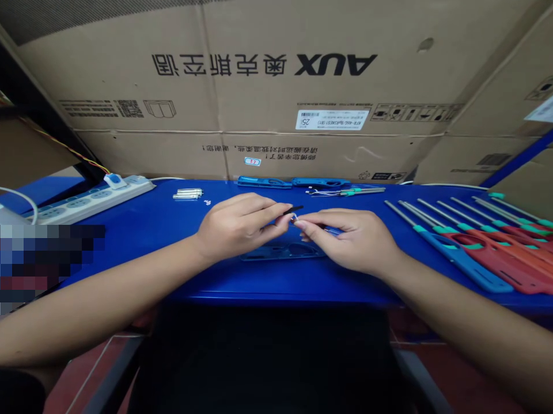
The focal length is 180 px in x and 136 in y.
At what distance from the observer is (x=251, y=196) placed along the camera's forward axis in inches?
8.27

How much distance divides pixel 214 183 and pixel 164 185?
5.33 inches

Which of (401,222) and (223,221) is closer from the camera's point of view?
(223,221)

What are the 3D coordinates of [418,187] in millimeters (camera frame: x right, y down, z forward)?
(403, -74, 570)

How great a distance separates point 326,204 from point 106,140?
0.579m

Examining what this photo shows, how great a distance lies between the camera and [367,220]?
0.201 metres

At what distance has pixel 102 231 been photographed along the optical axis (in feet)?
1.082

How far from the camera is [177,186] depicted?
1.596ft

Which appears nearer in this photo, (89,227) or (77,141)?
(89,227)

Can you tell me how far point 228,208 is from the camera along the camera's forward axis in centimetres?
18.8

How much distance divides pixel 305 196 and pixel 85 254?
47.9 centimetres

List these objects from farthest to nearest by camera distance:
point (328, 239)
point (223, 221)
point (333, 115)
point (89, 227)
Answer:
point (333, 115)
point (89, 227)
point (328, 239)
point (223, 221)

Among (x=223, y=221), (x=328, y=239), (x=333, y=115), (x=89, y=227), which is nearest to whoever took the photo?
(x=223, y=221)

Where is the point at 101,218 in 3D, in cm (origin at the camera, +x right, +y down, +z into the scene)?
(-37.4, 3.2, 36.2)

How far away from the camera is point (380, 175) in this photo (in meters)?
0.547

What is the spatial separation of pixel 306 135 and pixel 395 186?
332mm

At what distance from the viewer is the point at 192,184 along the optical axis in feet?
1.656

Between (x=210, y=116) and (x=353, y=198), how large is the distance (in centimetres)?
41.5

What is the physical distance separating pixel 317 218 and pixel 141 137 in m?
0.486

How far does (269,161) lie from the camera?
48.6 cm

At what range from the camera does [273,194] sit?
47.8 cm

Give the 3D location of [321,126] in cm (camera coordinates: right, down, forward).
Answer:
(9.6, -23.3, 41.6)

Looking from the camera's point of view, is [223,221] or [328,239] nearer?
[223,221]
